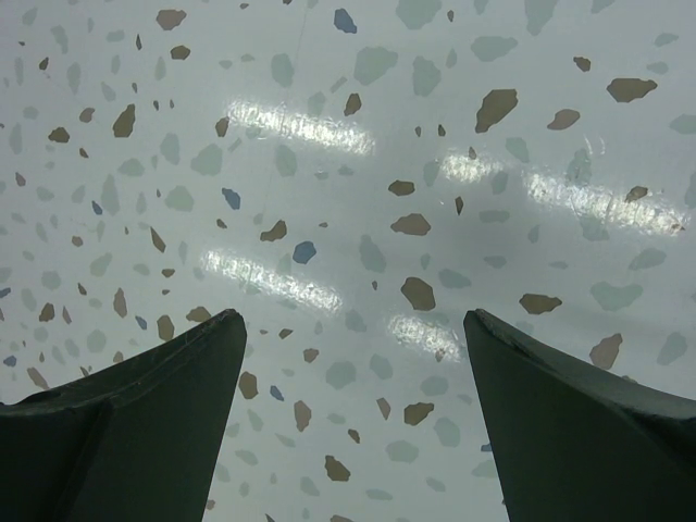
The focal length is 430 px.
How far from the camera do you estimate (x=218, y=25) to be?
0.245 m

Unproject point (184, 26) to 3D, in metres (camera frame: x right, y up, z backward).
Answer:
(-0.102, 0.143, -0.251)

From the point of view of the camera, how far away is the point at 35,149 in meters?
0.301

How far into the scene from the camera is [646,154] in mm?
194

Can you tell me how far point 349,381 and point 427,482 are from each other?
76 millimetres

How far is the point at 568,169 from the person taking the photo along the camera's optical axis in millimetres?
204

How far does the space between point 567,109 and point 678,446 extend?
188 mm

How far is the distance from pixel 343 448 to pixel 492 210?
0.553 ft

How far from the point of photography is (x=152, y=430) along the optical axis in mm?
84

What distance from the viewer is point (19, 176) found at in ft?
1.016

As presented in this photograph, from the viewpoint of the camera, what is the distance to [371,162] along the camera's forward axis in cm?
23.2

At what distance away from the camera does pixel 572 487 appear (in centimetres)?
7.6

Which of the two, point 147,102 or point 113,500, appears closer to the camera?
point 113,500

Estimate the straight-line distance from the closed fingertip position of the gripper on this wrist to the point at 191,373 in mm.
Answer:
61

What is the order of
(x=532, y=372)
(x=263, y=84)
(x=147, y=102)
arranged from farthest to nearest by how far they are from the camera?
1. (x=147, y=102)
2. (x=263, y=84)
3. (x=532, y=372)

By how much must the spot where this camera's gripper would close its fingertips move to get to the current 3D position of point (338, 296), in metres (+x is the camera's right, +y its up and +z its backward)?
(-0.009, 0.001, -0.101)

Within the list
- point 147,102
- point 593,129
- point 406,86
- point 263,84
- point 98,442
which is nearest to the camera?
point 98,442

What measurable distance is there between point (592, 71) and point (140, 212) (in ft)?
0.892

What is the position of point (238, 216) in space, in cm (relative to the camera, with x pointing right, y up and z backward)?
(-7.2, 3.1, -26.1)

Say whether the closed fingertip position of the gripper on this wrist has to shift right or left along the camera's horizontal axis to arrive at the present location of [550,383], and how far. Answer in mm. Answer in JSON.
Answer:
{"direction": "right", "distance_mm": 40}

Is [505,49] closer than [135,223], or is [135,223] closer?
[505,49]

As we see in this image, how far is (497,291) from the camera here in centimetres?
22.3

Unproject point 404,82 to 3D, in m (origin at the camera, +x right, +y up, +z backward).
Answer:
(0.024, 0.096, -0.220)

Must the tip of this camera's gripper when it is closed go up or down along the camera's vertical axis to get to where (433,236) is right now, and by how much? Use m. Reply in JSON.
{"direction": "up", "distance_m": 0.035}

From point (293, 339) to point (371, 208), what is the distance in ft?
0.310

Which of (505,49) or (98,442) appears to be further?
(505,49)

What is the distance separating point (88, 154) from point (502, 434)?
307 millimetres
